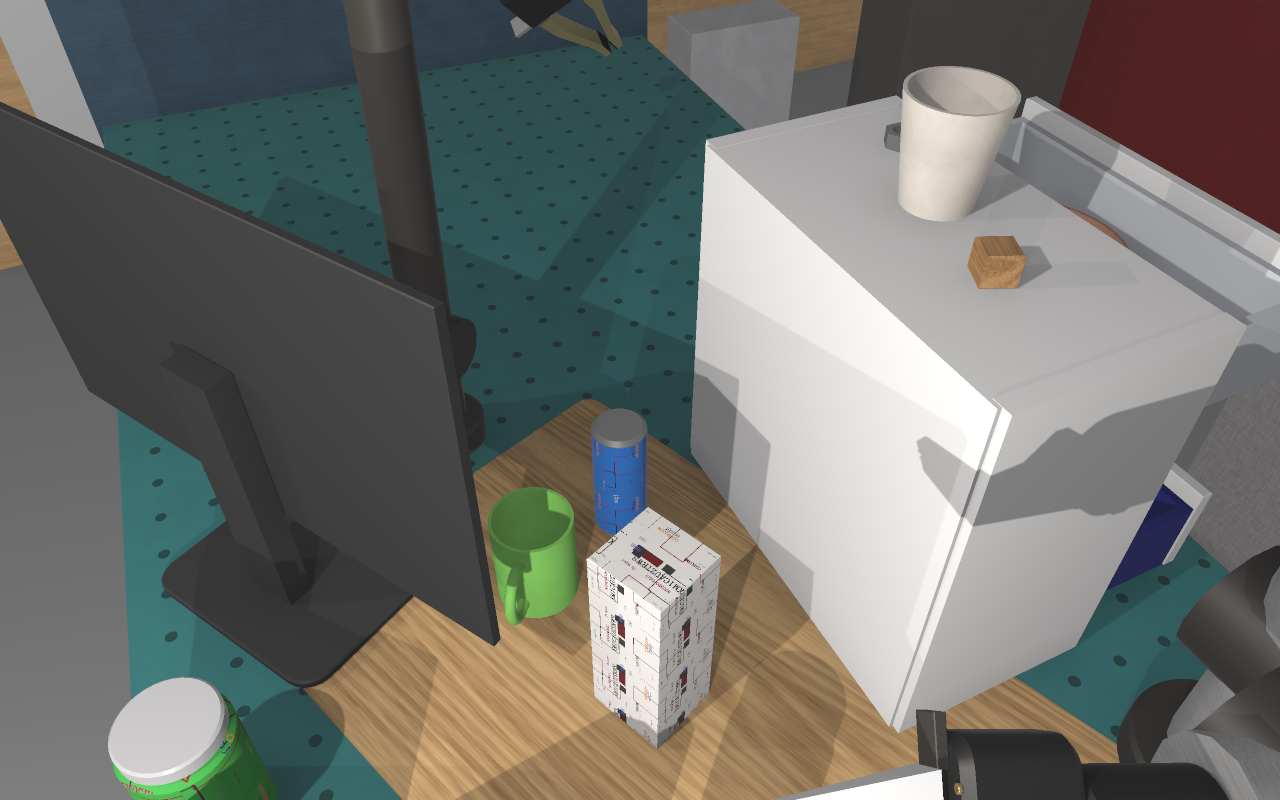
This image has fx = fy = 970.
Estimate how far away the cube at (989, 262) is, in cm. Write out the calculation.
Physical span ≈ 3.6 cm
Endpoints: (968, 262), (1024, 262)
Apparent span = 1024 − 968 = 56 px
Distance from the camera = focal length × physical span / apparent span = 970 × 3.6 / 56 = 62.4 cm
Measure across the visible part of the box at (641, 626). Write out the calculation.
Physical span ≈ 9.8 cm
Endpoints: (590, 622), (713, 633)
Apparent span = √((713 − 590)² + (633 − 622)²) = 123 px
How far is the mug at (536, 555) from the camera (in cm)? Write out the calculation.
Physical span ≈ 12.0 cm
Endpoints: (525, 488), (546, 616)
Apparent span = √((546 − 525)² + (616 − 488)²) = 130 px
Distance from the camera = focal length × physical span / apparent span = 970 × 12.0 / 130 = 89.5 cm
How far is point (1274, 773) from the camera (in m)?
0.434
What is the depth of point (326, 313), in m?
0.605
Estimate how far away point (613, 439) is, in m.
0.894
